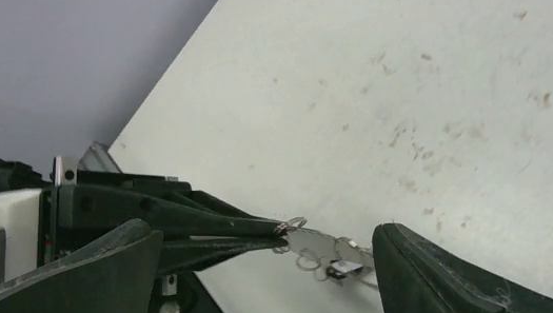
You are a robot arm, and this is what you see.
Subtracting the depth of the spot at pixel (32, 245) from that of the spot at pixel (350, 122) gives two hundred seventy millimetres.
The spot at pixel (384, 104) has a depth from the camera of four hundred eighty-three millimetres.
Of the pair the spot at pixel (250, 126) and the spot at pixel (462, 278), the one farther out is the spot at pixel (250, 126).
The segment joining the spot at pixel (101, 293) and the spot at pixel (250, 126) has a length of four hundred eighty-nine millimetres.
